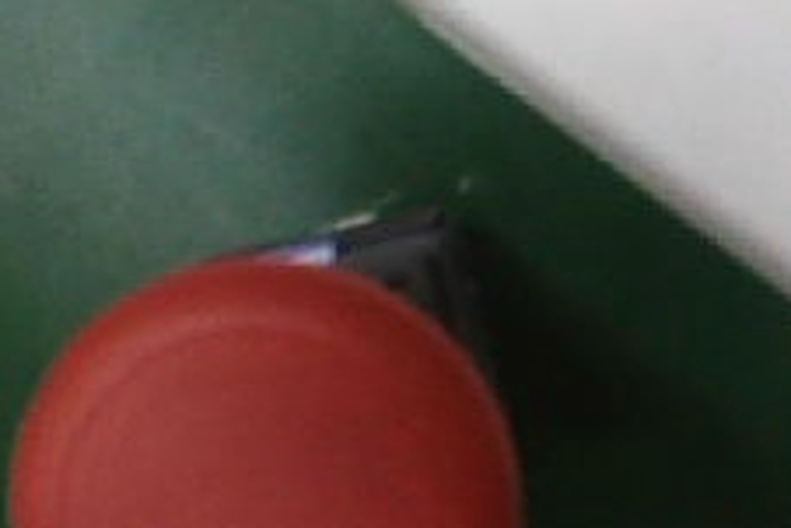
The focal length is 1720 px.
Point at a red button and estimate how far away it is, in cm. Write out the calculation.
Position in the image: (264, 470)
Endpoints: (12, 508), (519, 508)
Apparent span = 519 - 12 = 507 px
Real span ≈ 3.6 cm
Distance from the camera = focal length × real span / apparent span = 1720 × 3.6 / 507 = 12.2 cm
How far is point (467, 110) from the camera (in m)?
0.195
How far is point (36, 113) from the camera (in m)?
0.198
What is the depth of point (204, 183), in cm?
19.7
